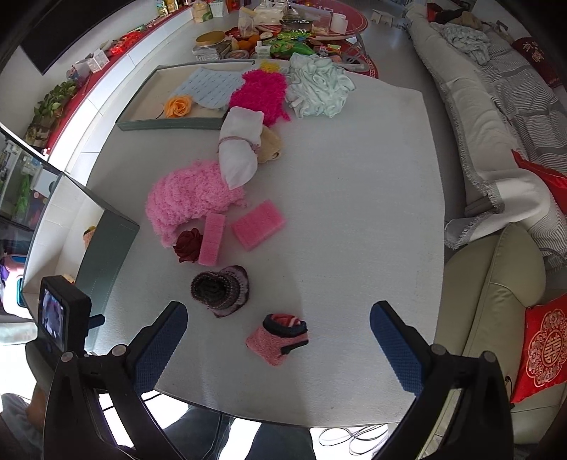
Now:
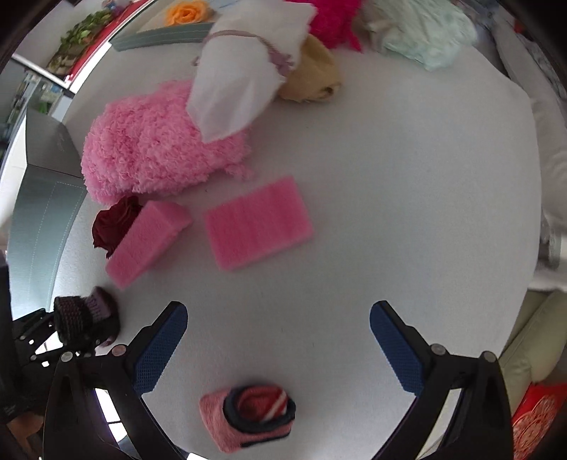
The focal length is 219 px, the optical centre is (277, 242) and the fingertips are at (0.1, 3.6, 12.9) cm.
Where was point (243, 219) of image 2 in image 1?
[251, 223]
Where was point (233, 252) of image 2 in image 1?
[249, 240]
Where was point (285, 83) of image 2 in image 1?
[257, 157]
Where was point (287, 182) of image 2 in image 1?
[268, 202]
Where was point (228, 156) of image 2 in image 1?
[238, 195]
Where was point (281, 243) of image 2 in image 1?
[271, 230]
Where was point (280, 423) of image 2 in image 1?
[299, 328]
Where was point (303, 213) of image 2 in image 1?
[278, 214]
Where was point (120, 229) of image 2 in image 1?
[197, 239]
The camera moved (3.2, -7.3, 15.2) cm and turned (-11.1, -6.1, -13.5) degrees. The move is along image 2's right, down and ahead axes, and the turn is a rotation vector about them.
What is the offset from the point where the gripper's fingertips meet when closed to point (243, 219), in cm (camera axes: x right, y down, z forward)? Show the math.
Match in image 1: (251, 223)
Lens distortion: small
Corrected for the turn = (251, 223) rotated by (11.1, 6.1, 13.5) degrees = (284, 177)
Disparity in y = 177 - 219 = -42 px
Pixels from centre = 177 - 242 = -65 px
Depth = (focal length × move down - pixels from centre × move ahead) / disparity = (219 × (-7.3) - (-65) × 15.2) / (-42) = (-1598.7 - (-988)) / (-42) = -610.7 / (-42) = 14.5 cm
Right of the camera = (x - centre x) × depth / focal length = (243 - 277) × 14.5 / 219 = -2.3 cm
Down from the camera = (y - centre y) × depth / focal length = (219 - 242) × 14.5 / 219 = -1.5 cm
From the fingertips = (right, down, depth) - fingertips = (-2.3, -1.5, 14.5) - (0.1, 3.6, 12.9) = (-2.4, -5.1, 1.6) cm
Would the fingertips close on that exact spot? no
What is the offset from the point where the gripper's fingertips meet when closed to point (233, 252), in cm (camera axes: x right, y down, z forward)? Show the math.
Match in image 1: (249, 240)
Lens distortion: small
Corrected for the turn = (249, 240) rotated by (11.1, 6.1, 13.5) degrees = (278, 194)
Disparity in y = 194 - 252 = -58 px
Pixels from centre = 194 - 242 = -48 px
Depth = (focal length × move down - pixels from centre × move ahead) / disparity = (219 × (-7.3) - (-48) × 15.2) / (-58) = (-1598.7 - (-729.6)) / (-58) = -869.1 / (-58) = 15.0 cm
Right of the camera = (x - centre x) × depth / focal length = (233 - 277) × 15.0 / 219 = -3.0 cm
Down from the camera = (y - centre y) × depth / focal length = (252 - 242) × 15.0 / 219 = 0.7 cm
From the fingertips = (right, down, depth) - fingertips = (-3.0, 0.7, 15.0) - (0.1, 3.6, 12.9) = (-3.1, -2.9, 2.1) cm
Would the fingertips close on that exact spot? no
